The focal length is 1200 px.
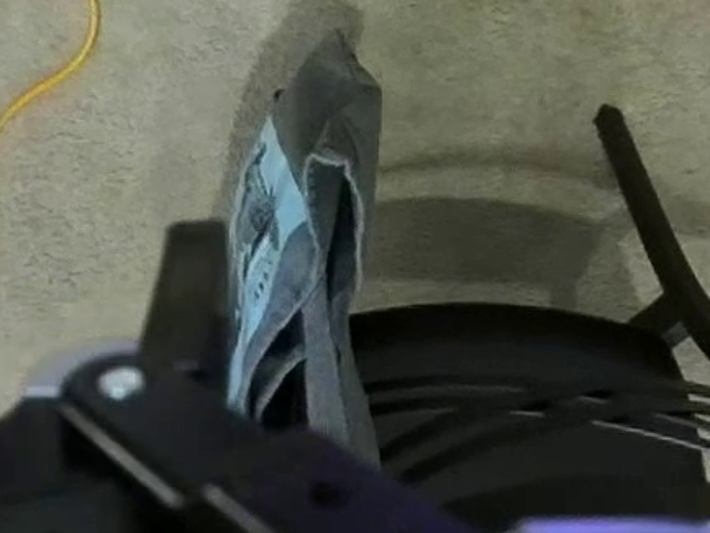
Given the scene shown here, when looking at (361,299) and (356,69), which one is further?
(361,299)

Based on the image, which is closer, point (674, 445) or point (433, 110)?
point (674, 445)

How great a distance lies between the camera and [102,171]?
156.8 centimetres

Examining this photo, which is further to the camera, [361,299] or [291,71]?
[361,299]

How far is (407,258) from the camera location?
1666 mm

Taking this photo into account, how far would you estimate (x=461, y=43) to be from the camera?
1521mm

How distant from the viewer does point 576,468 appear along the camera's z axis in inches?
32.10

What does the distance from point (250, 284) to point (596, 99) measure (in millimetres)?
725

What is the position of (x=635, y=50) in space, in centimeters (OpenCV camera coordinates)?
(36.2, -28.1, 154.2)

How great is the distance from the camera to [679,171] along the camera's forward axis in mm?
1630

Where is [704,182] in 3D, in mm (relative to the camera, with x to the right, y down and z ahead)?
(475, -115, 1641)

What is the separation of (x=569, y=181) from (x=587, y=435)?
2.710 ft

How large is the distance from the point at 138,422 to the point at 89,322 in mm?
1598

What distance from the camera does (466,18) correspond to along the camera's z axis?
4.941 ft

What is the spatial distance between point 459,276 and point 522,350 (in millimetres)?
536

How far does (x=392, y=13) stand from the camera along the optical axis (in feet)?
4.90

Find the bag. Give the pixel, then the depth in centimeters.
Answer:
[300, 225], 91.1 centimeters

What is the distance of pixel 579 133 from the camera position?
62.73 inches
